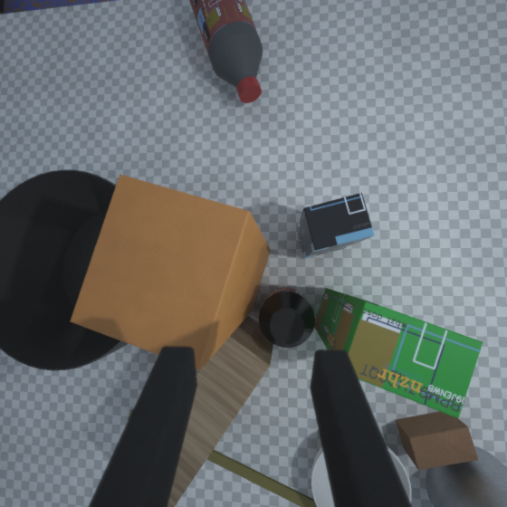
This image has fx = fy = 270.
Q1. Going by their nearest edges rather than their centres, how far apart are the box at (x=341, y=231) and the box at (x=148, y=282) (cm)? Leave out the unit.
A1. 4

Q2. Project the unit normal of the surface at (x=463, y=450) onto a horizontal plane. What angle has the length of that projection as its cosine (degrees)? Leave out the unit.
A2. 90

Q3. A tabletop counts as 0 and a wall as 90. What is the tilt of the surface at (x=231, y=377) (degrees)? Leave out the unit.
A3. 0

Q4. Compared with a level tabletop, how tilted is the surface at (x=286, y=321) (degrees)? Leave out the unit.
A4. 0

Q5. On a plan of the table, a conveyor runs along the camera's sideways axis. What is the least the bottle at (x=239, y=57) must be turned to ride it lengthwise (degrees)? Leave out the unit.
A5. 71

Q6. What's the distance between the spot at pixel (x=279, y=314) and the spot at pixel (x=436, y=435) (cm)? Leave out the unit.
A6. 23

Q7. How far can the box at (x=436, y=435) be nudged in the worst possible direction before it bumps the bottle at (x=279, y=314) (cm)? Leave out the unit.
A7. 16

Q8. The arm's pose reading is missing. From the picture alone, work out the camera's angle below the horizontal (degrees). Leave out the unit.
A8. 82

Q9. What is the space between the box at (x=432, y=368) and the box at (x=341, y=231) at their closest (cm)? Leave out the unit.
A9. 4

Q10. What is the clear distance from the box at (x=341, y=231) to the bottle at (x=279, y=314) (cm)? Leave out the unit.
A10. 4

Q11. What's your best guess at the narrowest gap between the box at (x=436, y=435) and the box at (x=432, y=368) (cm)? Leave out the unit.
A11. 9

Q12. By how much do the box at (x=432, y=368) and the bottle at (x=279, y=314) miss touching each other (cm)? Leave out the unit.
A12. 1

